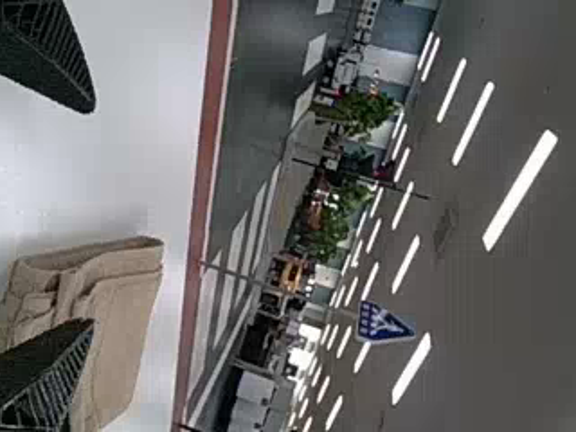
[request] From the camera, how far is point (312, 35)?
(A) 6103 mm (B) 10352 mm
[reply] A
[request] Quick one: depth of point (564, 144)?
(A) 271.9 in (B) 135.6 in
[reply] B
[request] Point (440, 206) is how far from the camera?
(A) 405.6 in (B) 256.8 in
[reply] B
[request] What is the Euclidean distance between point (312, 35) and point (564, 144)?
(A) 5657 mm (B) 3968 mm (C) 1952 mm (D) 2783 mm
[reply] B
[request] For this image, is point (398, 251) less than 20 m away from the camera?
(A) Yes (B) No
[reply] A
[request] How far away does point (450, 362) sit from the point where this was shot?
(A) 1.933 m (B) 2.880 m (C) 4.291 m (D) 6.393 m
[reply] C
